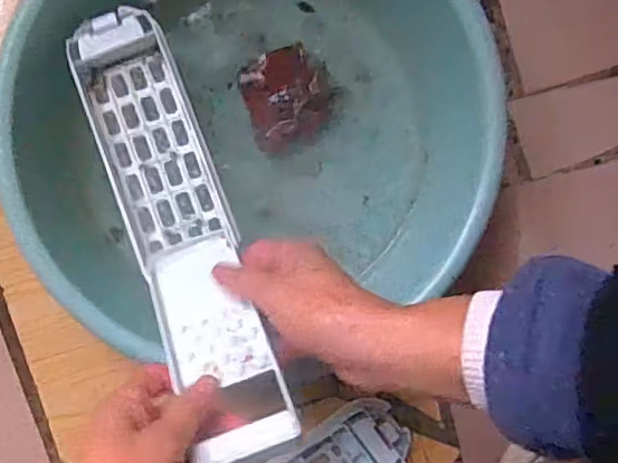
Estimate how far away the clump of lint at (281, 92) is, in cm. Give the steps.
Edges: (271, 50), (306, 140)
True span ~ 7.5 cm
Span in pixels = sqrt((306 - 271)**2 + (140 - 50)**2) = 97 px
Focal length ~ 660 px
Distance from the camera = focal length * true span / span in pixels = 660 * 7.5 / 97 = 51.0 cm
